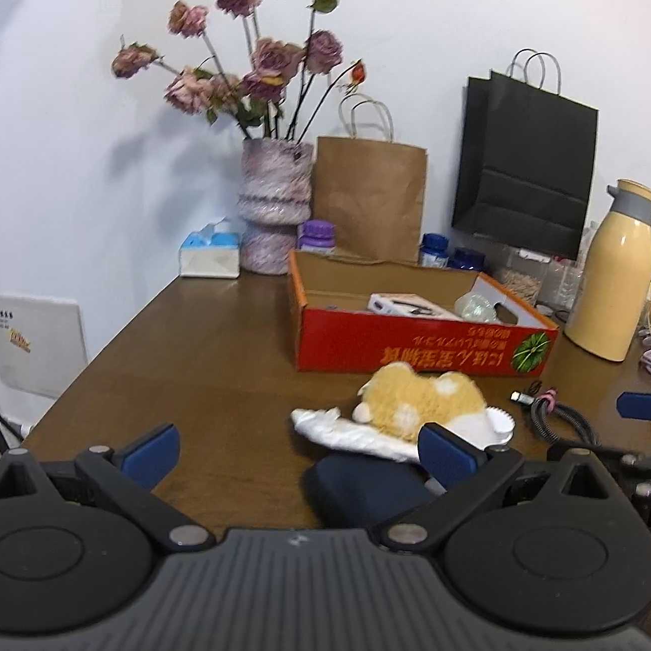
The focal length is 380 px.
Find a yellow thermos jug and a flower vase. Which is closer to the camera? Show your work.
Yellow thermos jug: at (617, 274), depth ≈ 44.4 cm
Flower vase: at (278, 168), depth ≈ 56.7 cm
Depths: 44.4 < 56.7
Answer: yellow thermos jug
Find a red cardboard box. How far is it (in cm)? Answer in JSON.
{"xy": [339, 335], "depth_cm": 36.3}
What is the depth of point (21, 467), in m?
0.071
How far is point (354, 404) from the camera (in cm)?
34.2
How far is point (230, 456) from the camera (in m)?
0.266
